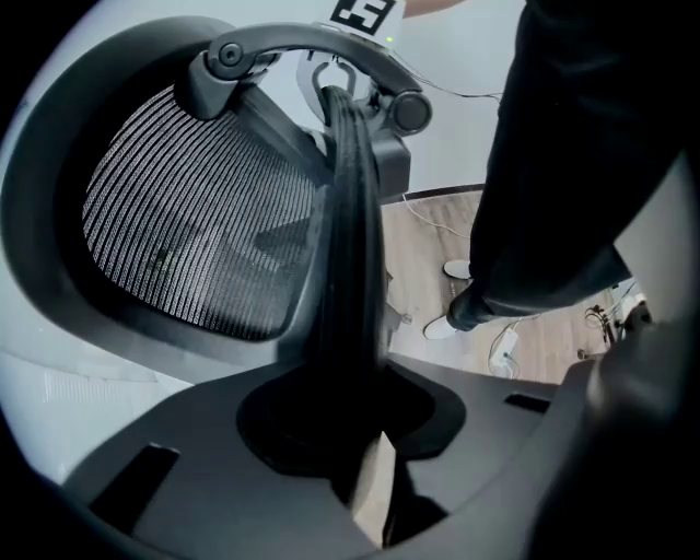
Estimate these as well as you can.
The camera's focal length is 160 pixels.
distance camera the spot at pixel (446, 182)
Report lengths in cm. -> 107.1 cm from the camera.
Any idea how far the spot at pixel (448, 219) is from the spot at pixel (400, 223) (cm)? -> Straight line: 37.3 cm.
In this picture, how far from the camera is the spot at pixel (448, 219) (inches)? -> The spot at pixel (448, 219) sits about 43.4 in away.
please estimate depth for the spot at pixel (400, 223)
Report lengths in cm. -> About 120.8 cm.
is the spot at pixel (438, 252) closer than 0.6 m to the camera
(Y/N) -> N
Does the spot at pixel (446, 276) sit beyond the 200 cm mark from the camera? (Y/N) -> N
